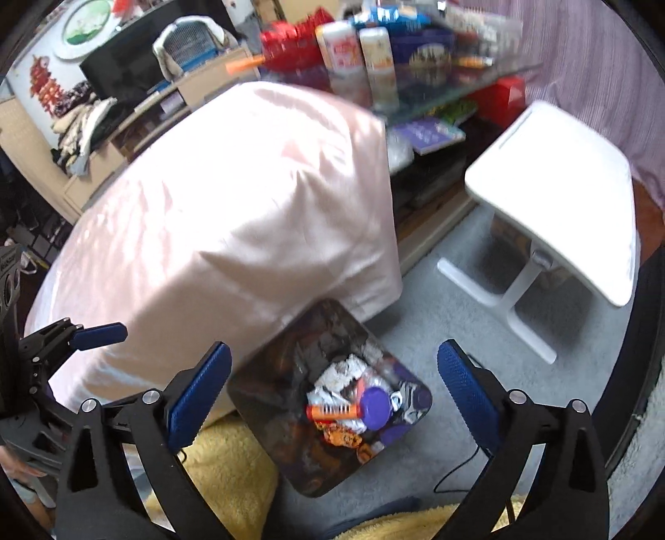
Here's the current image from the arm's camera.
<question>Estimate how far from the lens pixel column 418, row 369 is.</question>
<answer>18.3 in.</answer>
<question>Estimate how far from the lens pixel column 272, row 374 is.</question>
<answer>12.3 in.</answer>
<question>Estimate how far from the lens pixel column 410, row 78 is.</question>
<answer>13.1 in.</answer>
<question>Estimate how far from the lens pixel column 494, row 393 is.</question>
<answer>2.7 in.</answer>
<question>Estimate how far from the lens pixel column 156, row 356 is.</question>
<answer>8.8 in.</answer>
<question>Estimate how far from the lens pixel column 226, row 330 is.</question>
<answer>10.7 in.</answer>
